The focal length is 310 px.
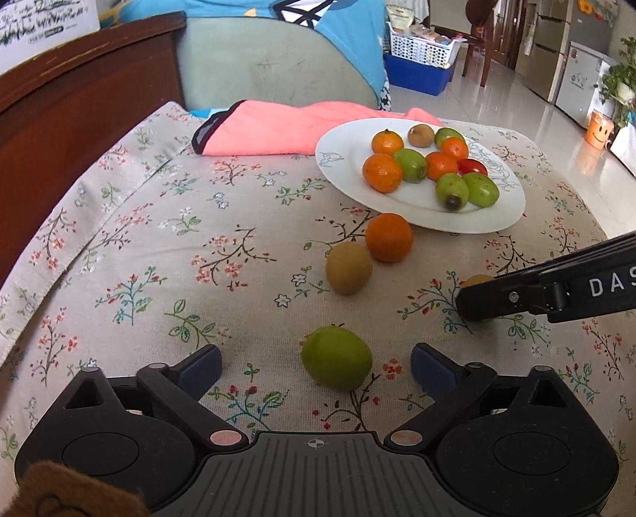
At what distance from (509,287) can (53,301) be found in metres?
0.304

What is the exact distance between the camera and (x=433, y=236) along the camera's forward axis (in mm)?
214

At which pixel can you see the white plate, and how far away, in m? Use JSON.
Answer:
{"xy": [461, 226], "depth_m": 0.206}

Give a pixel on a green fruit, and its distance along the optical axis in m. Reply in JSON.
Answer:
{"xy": [337, 358], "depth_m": 0.128}

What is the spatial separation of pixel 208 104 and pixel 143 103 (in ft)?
0.448

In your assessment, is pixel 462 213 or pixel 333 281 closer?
pixel 333 281

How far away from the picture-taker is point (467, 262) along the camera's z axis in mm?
197

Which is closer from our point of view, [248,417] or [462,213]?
[248,417]

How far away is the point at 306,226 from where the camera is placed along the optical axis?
0.222 m

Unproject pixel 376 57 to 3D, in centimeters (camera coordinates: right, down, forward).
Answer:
(8.4, -29.1, 37.1)

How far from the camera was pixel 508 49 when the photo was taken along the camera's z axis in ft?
10.173

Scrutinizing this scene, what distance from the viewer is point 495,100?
169.8cm

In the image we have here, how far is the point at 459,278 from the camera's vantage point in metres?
0.189

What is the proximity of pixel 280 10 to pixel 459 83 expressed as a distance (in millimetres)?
2141

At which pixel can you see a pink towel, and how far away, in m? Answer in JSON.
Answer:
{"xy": [275, 129], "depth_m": 0.302}

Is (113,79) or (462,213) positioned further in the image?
(113,79)

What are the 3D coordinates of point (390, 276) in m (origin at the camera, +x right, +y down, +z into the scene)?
(0.045, 0.011, 0.191)

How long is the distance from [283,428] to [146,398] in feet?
0.240

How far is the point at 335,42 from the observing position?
0.353 metres

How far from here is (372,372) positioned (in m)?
0.148

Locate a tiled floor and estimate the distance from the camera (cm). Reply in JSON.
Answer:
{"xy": [544, 124], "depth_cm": 155.1}
